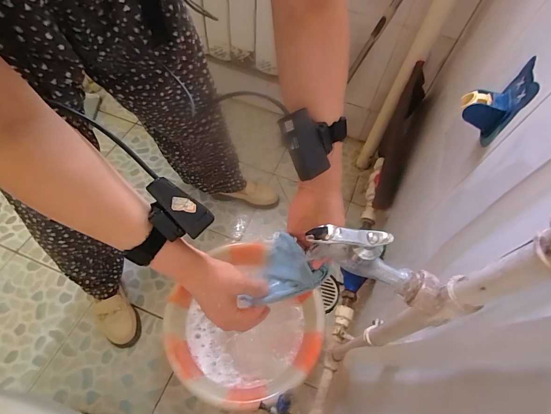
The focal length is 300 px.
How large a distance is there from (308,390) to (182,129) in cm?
74.0

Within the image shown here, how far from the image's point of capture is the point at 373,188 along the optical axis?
90.3 centimetres

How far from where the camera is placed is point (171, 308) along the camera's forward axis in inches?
31.10

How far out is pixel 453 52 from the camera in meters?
0.821

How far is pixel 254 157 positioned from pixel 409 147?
22.26 inches

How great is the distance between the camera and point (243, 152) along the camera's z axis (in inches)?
46.55

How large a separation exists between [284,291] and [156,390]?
61.7cm

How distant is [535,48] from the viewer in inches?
16.18

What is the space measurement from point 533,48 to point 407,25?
0.540 m

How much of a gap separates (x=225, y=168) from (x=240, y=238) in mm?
242

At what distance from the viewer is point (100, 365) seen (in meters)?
0.787

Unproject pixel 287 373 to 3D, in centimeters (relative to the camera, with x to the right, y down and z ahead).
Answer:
(2.9, 38.7, 70.9)

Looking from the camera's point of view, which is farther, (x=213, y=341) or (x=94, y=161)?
(x=213, y=341)

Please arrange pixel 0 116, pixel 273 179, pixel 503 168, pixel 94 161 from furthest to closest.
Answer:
pixel 273 179 → pixel 503 168 → pixel 94 161 → pixel 0 116

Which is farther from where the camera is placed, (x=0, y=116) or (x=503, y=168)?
(x=503, y=168)

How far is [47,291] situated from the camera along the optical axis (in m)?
0.879

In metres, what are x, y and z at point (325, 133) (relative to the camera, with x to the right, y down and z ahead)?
(0.054, -0.080, 0.329)

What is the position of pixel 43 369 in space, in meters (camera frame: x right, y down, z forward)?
(-0.591, 0.414, 0.776)

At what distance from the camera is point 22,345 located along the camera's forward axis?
2.644ft

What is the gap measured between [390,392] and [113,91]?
2.368 feet

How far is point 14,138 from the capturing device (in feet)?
0.764

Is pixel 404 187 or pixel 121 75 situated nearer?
pixel 121 75

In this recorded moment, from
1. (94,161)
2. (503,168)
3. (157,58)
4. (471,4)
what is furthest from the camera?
(471,4)
